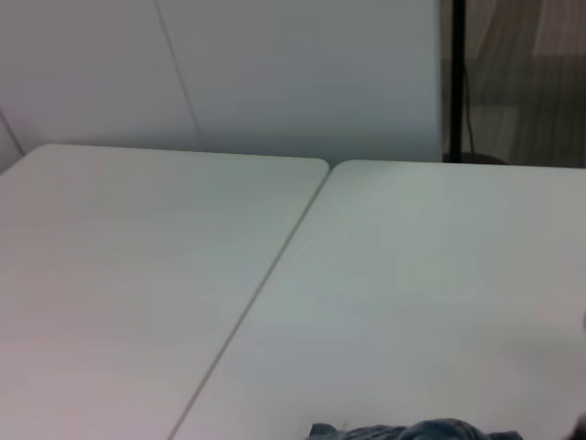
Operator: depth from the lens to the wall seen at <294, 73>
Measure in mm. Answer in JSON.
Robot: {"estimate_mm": 795}
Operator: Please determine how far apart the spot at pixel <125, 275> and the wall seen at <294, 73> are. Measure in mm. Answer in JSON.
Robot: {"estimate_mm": 362}
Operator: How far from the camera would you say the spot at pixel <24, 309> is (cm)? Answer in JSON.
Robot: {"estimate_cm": 69.7}
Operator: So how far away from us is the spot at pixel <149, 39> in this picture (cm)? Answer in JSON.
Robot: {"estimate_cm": 84.0}
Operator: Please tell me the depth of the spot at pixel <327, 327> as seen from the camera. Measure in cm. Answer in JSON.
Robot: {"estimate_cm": 57.1}
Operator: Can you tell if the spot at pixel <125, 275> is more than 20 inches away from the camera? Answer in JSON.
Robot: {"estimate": true}
